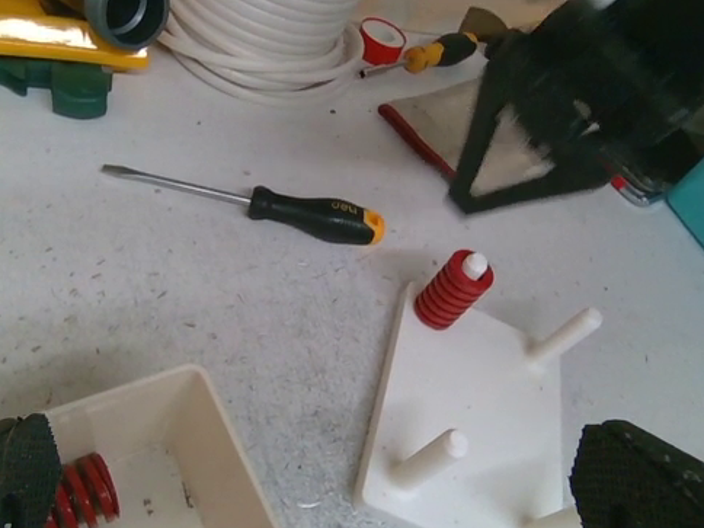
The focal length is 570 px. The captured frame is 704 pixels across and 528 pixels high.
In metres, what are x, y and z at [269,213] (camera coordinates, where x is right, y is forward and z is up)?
(-0.057, 0.392, 0.035)

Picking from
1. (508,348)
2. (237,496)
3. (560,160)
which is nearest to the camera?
(237,496)

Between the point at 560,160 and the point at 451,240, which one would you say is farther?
the point at 451,240

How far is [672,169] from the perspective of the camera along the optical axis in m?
0.65

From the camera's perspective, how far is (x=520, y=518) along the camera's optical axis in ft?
1.08

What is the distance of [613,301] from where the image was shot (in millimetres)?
498

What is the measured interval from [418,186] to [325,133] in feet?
0.30

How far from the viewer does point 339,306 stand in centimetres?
38.2

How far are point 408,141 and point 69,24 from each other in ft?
0.96

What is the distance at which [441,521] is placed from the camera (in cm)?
31.1

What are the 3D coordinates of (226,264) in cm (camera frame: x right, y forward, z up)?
(-8.3, 36.8, 0.0)

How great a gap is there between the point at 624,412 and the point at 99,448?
0.36 metres

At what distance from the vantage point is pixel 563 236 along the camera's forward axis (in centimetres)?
52.8

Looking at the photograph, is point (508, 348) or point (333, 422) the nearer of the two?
point (333, 422)

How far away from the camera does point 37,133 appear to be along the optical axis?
371 millimetres

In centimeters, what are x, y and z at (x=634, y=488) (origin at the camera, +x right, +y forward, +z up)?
(3.9, 8.1, -3.1)

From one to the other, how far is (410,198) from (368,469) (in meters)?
0.24

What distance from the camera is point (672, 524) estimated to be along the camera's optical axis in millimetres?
73

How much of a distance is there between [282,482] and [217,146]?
9.91 inches

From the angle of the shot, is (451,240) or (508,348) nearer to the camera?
(508,348)

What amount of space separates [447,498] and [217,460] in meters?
0.14

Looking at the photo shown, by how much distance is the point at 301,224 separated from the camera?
1.305 ft

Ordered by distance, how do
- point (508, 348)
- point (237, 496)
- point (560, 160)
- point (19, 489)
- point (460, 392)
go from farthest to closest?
point (508, 348), point (460, 392), point (560, 160), point (237, 496), point (19, 489)
